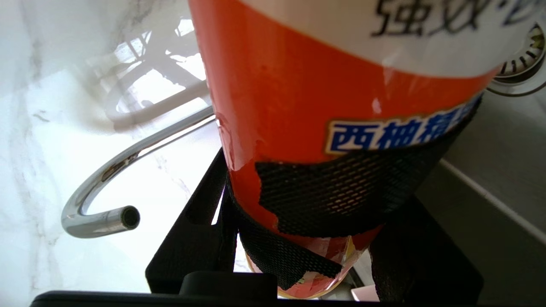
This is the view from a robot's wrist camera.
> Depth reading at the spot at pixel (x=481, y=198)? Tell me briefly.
About 417 mm.
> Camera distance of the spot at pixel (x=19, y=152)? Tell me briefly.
Around 419 mm.
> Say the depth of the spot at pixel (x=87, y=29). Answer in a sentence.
I'd estimate 364 mm.
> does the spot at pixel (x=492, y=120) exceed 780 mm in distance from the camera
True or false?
false
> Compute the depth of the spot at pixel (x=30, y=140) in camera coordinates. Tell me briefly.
414 mm, roughly.
